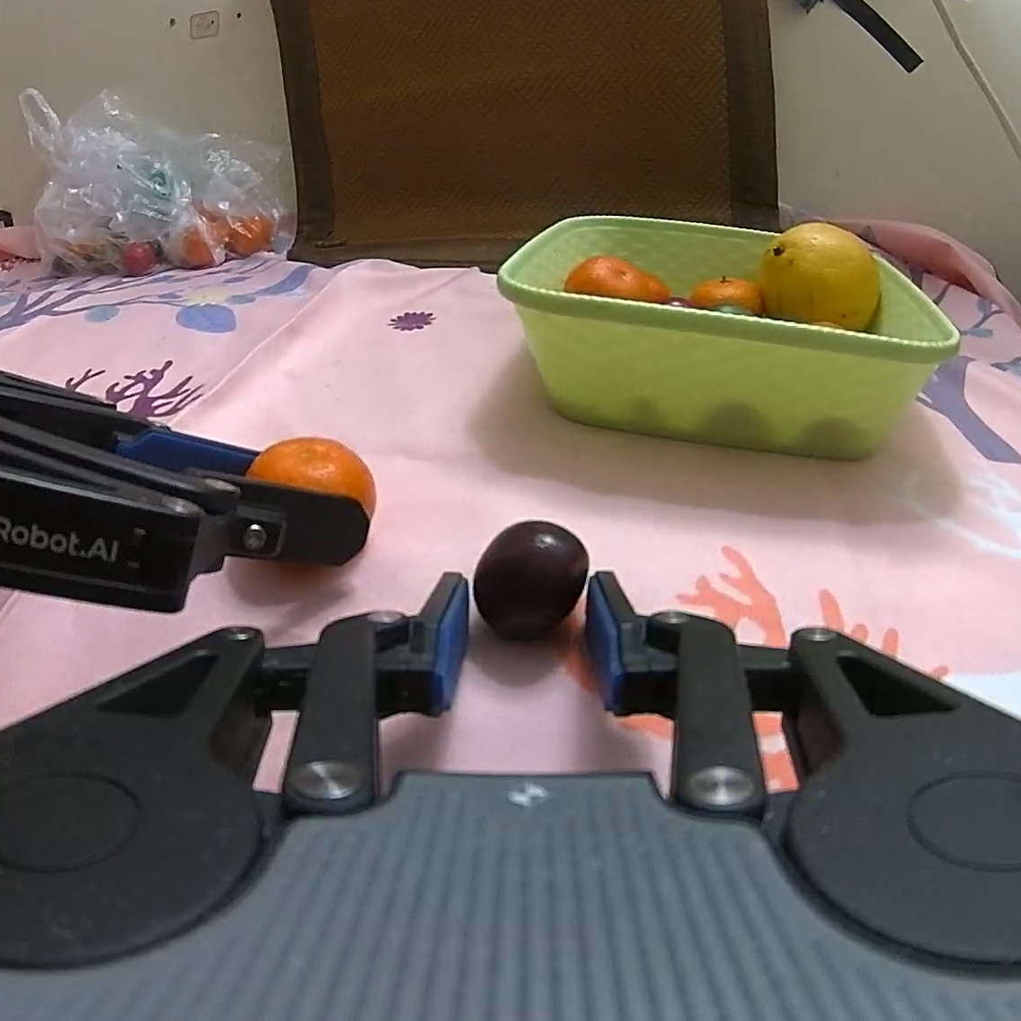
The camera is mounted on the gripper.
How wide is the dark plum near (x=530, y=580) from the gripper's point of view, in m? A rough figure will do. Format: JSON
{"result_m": 0.02}

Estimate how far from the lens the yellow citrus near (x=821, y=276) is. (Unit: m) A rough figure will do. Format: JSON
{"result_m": 0.27}

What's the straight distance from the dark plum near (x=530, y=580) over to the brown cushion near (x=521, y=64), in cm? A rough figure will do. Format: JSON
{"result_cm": 42}

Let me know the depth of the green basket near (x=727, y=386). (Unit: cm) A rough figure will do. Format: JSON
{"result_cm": 21}

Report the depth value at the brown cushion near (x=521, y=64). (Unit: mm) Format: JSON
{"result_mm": 430}

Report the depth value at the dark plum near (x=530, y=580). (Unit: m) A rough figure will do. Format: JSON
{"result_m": 0.13}

